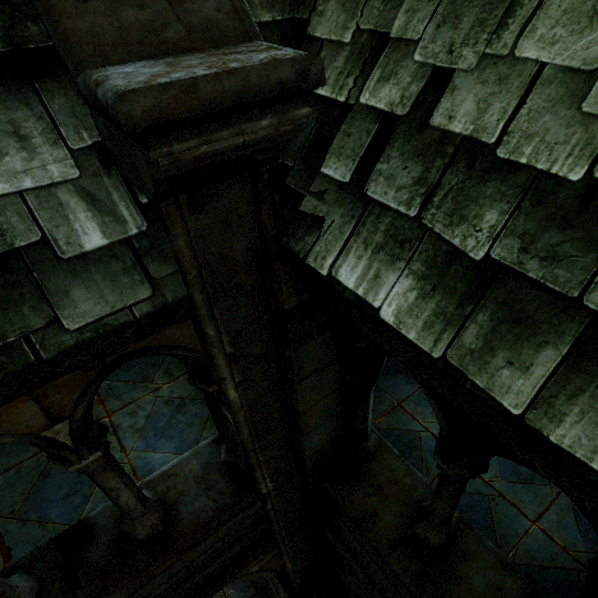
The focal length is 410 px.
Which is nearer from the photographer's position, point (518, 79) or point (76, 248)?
point (518, 79)

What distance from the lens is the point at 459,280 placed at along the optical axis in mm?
1531

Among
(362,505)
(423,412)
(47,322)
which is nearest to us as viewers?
(47,322)

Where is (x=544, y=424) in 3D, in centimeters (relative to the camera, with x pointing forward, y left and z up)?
(125, -81, -41)

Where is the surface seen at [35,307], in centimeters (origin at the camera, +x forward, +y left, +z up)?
(182, 110, -4)

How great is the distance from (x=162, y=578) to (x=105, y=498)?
1.40 metres

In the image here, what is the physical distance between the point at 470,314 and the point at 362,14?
168cm

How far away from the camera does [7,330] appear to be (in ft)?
5.82

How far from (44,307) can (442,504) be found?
2684 millimetres

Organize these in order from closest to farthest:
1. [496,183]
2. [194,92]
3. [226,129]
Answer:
[194,92], [226,129], [496,183]

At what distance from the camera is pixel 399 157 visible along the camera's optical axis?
181 centimetres

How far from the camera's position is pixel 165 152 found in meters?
1.32

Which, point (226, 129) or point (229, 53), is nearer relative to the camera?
point (226, 129)

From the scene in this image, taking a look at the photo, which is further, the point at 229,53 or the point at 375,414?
the point at 375,414

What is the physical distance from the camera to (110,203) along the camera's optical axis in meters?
1.98

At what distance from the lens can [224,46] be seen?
1601mm

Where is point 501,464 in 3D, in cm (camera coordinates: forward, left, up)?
(439, -232, -189)

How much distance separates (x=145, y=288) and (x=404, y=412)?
3983mm

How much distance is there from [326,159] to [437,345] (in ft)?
3.72

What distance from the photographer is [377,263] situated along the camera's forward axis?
5.89ft

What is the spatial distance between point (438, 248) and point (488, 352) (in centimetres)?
46

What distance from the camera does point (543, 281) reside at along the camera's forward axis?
133 centimetres

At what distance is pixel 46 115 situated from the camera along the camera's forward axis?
6.36 feet
